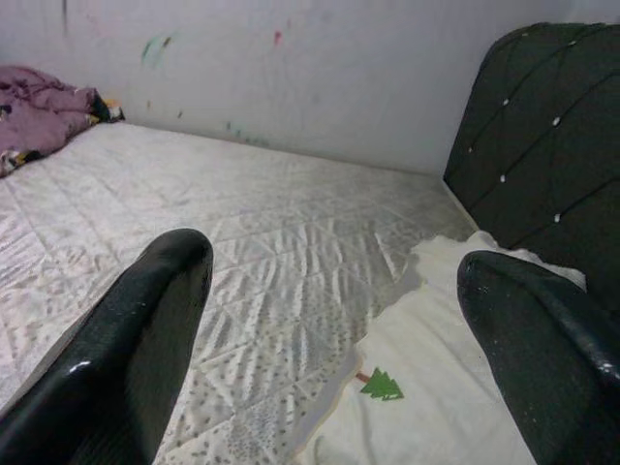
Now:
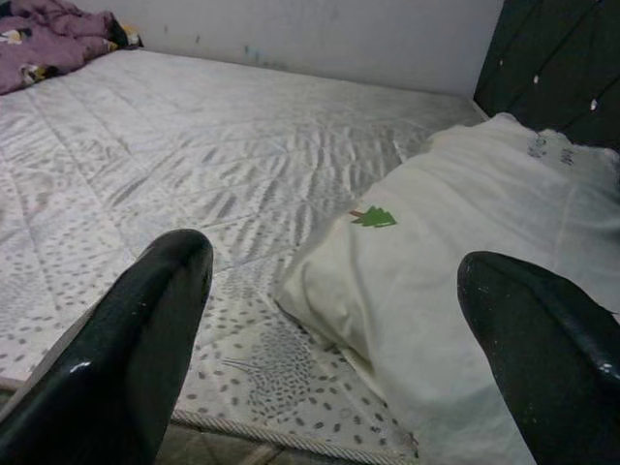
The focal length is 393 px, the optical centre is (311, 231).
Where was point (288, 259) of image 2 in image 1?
[289, 400]
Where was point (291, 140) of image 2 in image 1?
[278, 239]
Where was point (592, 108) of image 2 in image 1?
[556, 220]
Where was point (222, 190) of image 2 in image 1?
[217, 310]
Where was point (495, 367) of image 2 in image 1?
on the gripper
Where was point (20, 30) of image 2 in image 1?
[1, 108]
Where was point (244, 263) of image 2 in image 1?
[247, 408]
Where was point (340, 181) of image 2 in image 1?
[330, 292]
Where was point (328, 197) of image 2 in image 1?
[321, 313]
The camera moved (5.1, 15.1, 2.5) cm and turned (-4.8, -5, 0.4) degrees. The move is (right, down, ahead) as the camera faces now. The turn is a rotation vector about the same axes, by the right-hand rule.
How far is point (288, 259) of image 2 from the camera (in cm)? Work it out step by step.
Same point in image 1: (289, 400)
Lens distortion: small
With the camera's turn undone = (289, 400) rotated by (4.8, 5, -0.4) degrees = (325, 362)
Disparity in y = 362 − 259 = 103 px
Pixels from centre = 362 − 231 = 131 px
Depth = (focal length × move down − pixels from centre × move ahead) / disparity = (393 × 15.1 − 131 × 2.5) / 103 = (5934.3 − 327.5) / 103 = 5606.8 / 103 = 54.4 cm
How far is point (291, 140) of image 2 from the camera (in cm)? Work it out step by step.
Same point in image 1: (278, 239)
Lens distortion: small
With the camera's turn undone = (278, 239) rotated by (4.8, 5, -0.4) degrees = (312, 206)
Disparity in y = 206 − 140 = 66 px
Pixels from centre = 206 − 231 = -25 px
Depth = (focal length × move down − pixels from centre × move ahead) / disparity = (393 × 15.1 − (-25) × 2.5) / 66 = (5934.3 − (-62.5)) / 66 = 5996.8 / 66 = 90.9 cm
